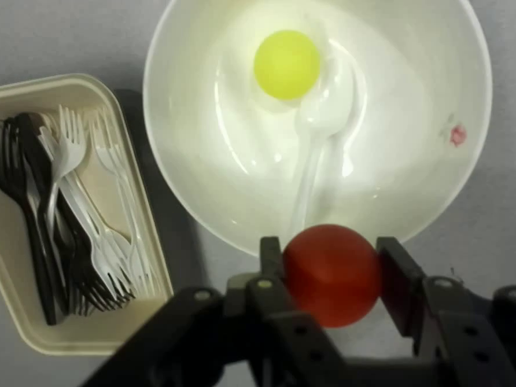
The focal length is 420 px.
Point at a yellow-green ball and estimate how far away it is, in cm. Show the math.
Location: (287, 63)
Endpoints: (287, 30), (287, 100)
Apparent size = 100 − 30 = 70 px
Physical size ≈ 4.1 cm
Depth = focal length × physical size ÷ apparent size = 420 × 4.1 ÷ 70 = 24.6 cm
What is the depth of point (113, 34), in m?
0.29
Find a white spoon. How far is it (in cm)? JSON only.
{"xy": [306, 167], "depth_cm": 27.0}
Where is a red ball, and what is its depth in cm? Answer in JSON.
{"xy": [332, 275], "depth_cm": 15.0}
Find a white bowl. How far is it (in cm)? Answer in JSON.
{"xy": [413, 173], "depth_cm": 25.3}
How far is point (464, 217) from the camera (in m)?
0.30
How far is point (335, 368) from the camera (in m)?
0.09
